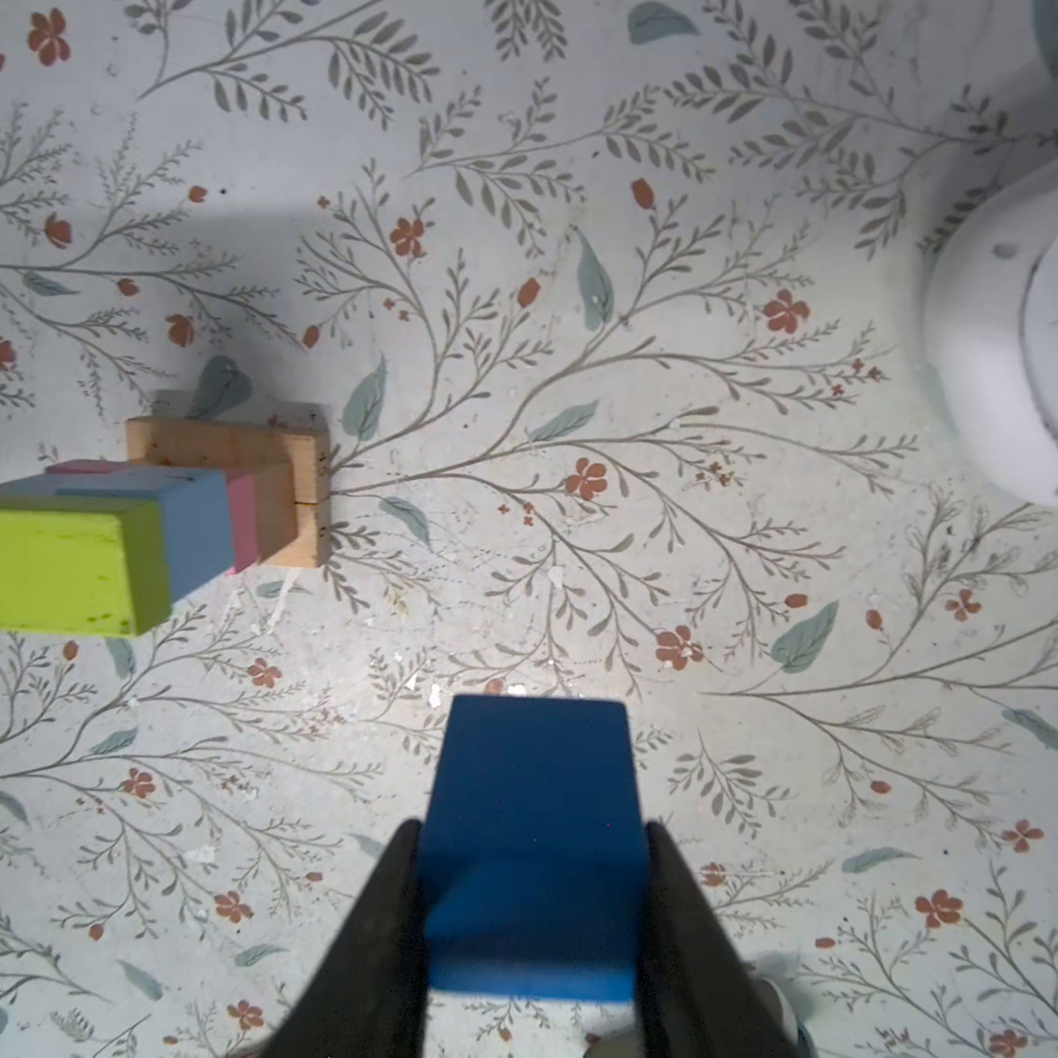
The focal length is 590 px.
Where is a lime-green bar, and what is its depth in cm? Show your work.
Position in the image: (21, 563)
Opposite edges: (24, 630), (29, 496)
Size in pixels = √((29 - 24)² + (630 - 496)²) = 134 px
Actual size ≈ 3.1 cm
Distance = focal length × actual size / size in pixels = 590 × 3.1 / 134 = 13.6 cm
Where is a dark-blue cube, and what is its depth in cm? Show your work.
Position in the image: (532, 843)
Opposite edges: (420, 843), (647, 853)
Size in pixels = √((647 - 420)² + (853 - 843)²) = 227 px
Actual size ≈ 3.0 cm
Distance = focal length × actual size / size in pixels = 590 × 3.0 / 227 = 7.8 cm
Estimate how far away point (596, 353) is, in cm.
22.1
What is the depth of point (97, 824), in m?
0.289
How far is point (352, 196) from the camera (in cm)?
21.5
